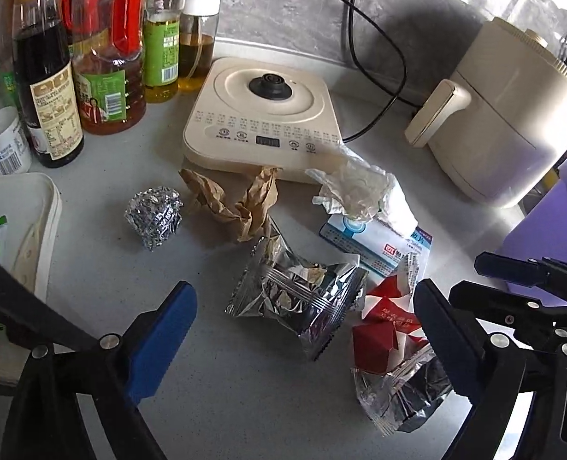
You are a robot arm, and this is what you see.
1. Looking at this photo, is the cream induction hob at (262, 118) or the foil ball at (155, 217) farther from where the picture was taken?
The cream induction hob.
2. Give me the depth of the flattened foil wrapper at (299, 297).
About 17.5 cm.
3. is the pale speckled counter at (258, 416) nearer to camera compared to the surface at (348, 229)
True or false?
True.
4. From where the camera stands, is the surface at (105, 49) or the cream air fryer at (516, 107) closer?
The surface at (105, 49).
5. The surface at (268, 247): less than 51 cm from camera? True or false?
True.
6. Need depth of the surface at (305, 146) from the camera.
About 28.3 cm.
